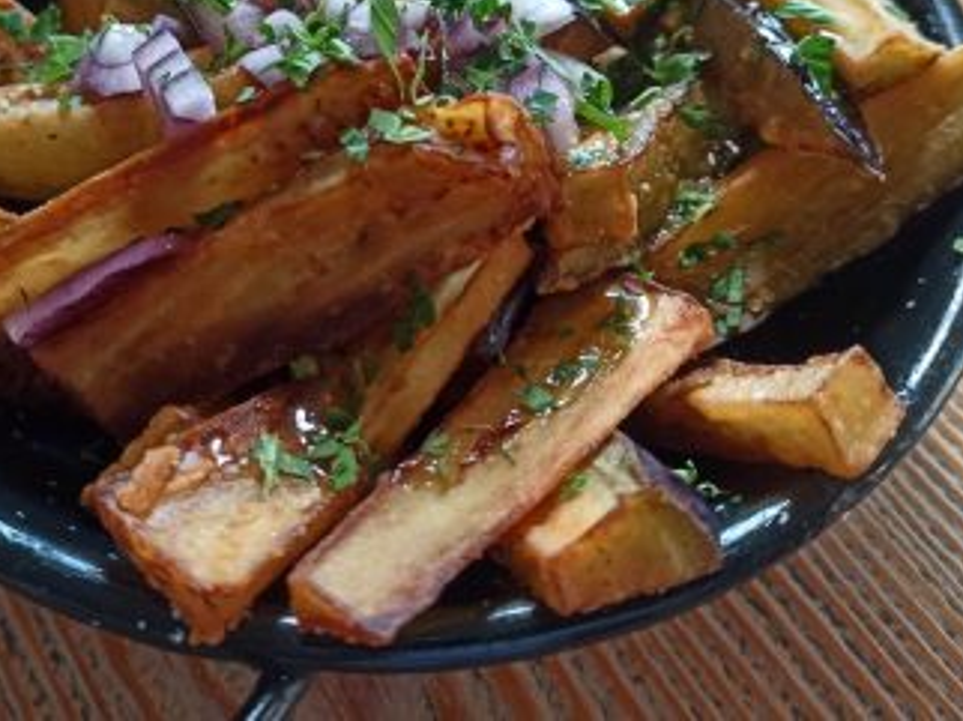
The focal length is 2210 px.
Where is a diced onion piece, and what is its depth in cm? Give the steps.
Location: (85, 291)
Edges: (7, 336), (180, 234)
Apparent size = √((180 − 7)² + (336 − 234)²) = 201 px
Actual size ≈ 3.0 cm
Depth = focal length × actual size / apparent size = 2210 × 3.0 / 201 = 33.0 cm
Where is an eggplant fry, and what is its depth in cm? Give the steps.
Location: (306, 264)
Edges: (67, 390), (545, 145)
Apparent size = √((545 − 67)² + (390 − 145)²) = 537 px
Actual size ≈ 8.0 cm
Depth = focal length × actual size / apparent size = 2210 × 8.0 / 537 = 32.9 cm
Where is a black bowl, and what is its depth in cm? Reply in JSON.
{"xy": [49, 465], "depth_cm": 34.8}
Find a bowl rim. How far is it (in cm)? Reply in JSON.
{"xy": [270, 635], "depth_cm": 30.9}
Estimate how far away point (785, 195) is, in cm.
35.8
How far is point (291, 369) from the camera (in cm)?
33.6
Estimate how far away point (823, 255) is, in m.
0.362
